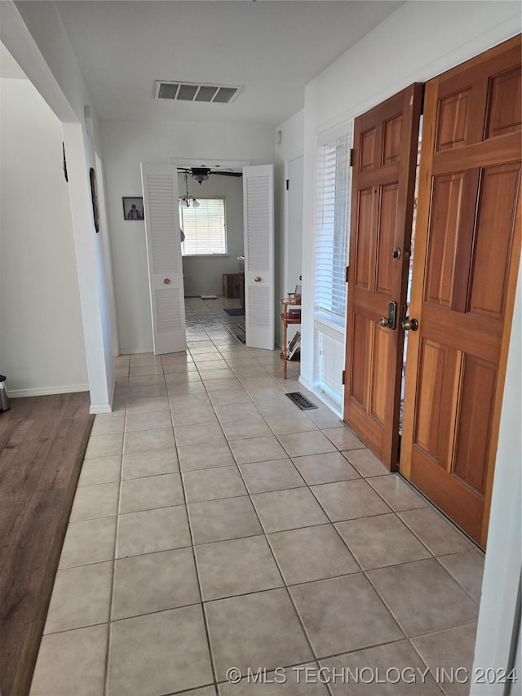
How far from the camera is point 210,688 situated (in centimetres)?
147

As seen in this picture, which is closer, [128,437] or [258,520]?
[258,520]

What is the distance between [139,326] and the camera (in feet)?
18.1

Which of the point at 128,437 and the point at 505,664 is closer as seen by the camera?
the point at 505,664

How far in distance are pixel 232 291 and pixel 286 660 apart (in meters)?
8.75

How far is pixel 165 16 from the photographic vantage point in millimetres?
2592

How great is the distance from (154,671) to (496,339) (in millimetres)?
1764

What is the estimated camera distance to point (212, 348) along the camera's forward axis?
5727 millimetres

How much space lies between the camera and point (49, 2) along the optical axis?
2.26 meters

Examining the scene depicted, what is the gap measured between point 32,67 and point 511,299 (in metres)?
2.38

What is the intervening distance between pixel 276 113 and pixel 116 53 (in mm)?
2037

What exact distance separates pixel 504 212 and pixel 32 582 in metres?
2.43

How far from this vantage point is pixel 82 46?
3002 mm

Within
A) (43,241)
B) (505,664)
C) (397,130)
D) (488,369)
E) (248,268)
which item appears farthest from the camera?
(248,268)

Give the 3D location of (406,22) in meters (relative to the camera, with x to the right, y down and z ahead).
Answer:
(0.77, -1.72, 2.44)

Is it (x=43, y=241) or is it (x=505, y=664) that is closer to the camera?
(x=505, y=664)

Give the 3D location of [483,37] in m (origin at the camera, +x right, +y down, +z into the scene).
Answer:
(0.92, -1.28, 1.90)

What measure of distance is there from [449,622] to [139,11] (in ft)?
10.8

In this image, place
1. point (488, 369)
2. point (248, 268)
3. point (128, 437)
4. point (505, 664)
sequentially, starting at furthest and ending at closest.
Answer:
point (248, 268) → point (128, 437) → point (488, 369) → point (505, 664)

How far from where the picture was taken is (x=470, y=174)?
1.98m

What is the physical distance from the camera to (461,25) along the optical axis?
2023 mm

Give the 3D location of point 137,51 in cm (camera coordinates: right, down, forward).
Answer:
(-83, -199, 310)

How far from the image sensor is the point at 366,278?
2.97 metres
